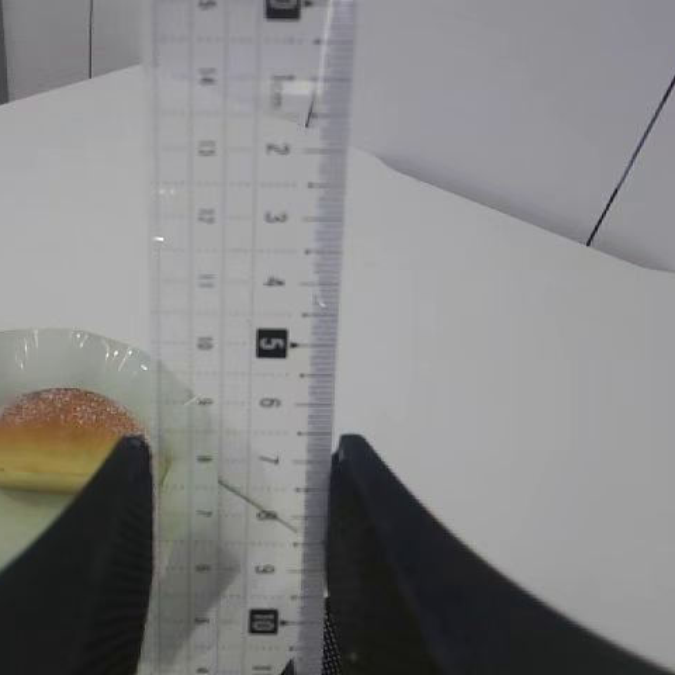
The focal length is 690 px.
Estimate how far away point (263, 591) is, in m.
0.12
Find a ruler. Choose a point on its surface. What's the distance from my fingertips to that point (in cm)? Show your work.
Where the fingertips would meet: at (236, 455), depth ~ 12.1 cm
Ruler: at (251, 76), depth ~ 9.7 cm
Forward = object depth - fingertip depth = 9.7 - 12.1 = -2.4 cm
Right of the fingertips ~ 0.2 cm
Down from the fingertips ~ -5.8 cm
Distance = sqrt(forward**2 + right**2 + down**2) = sqrt((-2.4)**2 + 0.2**2 + (-5.8)**2) = 6.3 cm
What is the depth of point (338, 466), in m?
0.10
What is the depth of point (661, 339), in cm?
69.0
